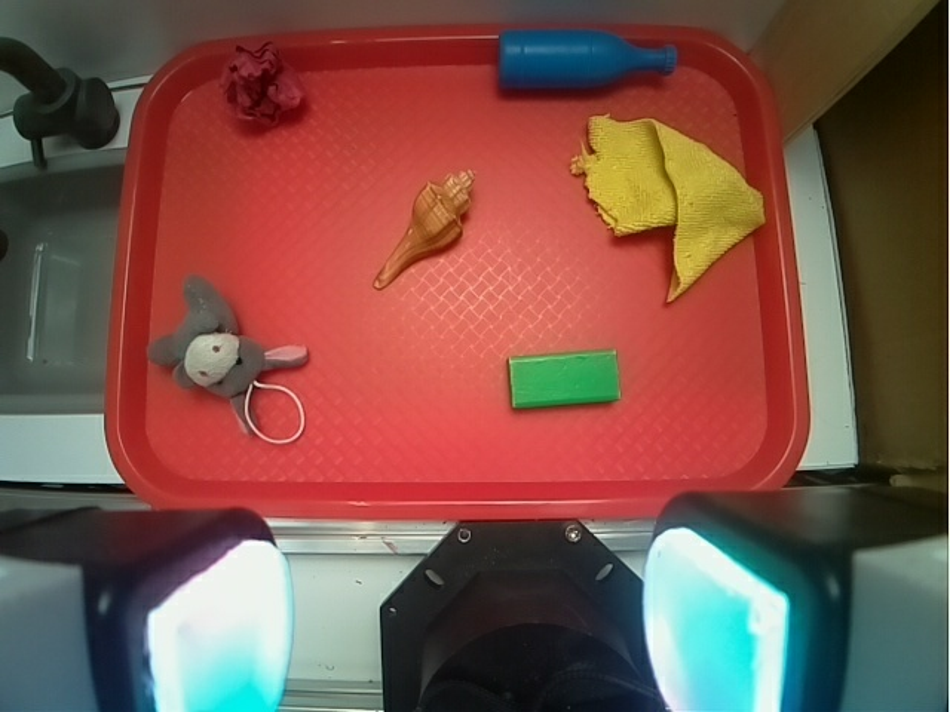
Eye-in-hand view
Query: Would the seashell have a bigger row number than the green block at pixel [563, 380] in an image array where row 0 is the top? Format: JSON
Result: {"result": "no"}
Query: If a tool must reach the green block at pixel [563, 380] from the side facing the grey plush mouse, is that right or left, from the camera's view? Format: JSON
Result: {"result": "left"}
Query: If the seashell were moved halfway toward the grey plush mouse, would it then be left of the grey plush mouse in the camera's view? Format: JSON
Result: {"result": "no"}
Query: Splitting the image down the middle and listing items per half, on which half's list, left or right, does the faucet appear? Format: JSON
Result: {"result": "left"}
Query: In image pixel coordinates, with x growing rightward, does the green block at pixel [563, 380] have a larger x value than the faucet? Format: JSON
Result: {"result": "yes"}
